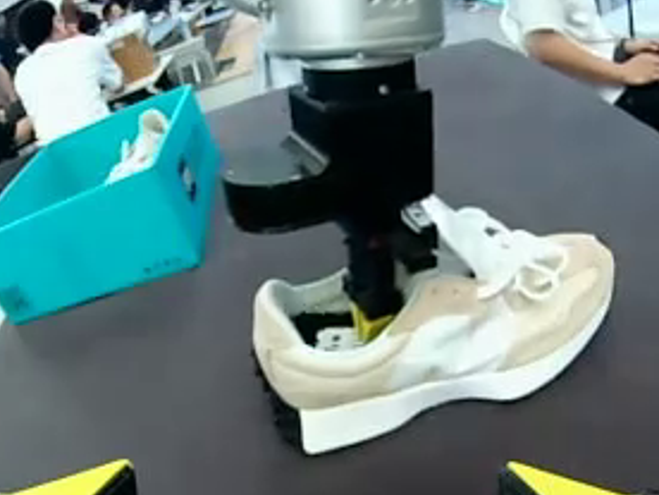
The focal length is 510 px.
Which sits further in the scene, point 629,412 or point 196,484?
point 196,484

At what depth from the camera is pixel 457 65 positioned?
97.5 cm

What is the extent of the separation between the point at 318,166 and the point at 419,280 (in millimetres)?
99

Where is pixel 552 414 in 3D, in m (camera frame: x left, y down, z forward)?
(-0.160, 0.117, 0.322)

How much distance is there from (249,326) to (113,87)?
1697mm

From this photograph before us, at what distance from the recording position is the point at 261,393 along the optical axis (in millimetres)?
411

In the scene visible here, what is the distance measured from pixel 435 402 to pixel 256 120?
767mm

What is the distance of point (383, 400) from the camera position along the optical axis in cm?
32.7

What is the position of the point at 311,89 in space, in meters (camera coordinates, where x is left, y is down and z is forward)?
(0.009, -0.083, 0.256)

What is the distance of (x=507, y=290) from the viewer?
320 mm

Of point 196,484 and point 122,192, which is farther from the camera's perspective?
point 122,192

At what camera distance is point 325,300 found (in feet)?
1.19

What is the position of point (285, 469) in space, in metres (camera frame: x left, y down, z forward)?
(0.032, 0.162, 0.343)

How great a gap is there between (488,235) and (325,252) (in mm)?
243

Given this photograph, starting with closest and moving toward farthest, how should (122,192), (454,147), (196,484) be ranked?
(196,484)
(122,192)
(454,147)

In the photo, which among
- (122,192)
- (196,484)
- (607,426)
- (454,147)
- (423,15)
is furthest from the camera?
(454,147)

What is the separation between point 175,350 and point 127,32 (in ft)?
6.30

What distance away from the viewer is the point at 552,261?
330mm

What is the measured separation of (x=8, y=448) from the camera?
41.6 centimetres

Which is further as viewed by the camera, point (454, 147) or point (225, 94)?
point (225, 94)

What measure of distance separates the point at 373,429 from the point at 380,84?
227 millimetres

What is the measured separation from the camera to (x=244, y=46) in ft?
10.84

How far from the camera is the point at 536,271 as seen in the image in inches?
12.74
